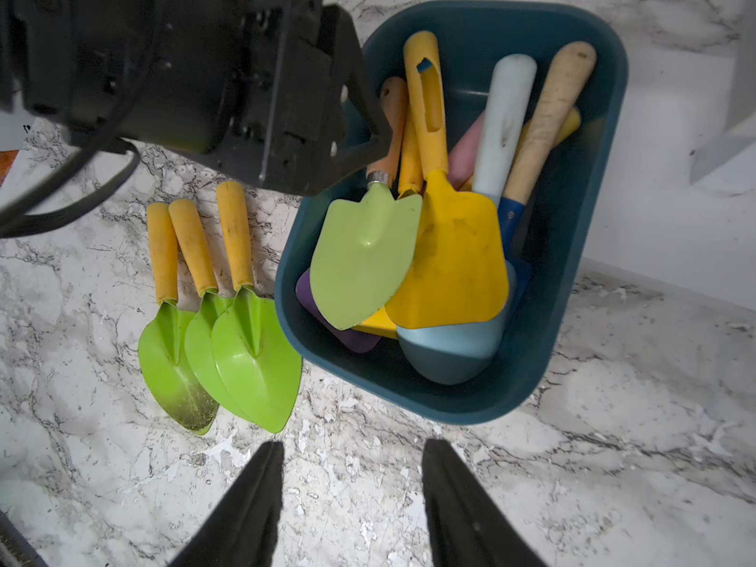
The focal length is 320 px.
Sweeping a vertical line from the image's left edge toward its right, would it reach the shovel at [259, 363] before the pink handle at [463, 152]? yes
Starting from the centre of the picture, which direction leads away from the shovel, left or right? right
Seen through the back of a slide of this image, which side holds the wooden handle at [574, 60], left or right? left
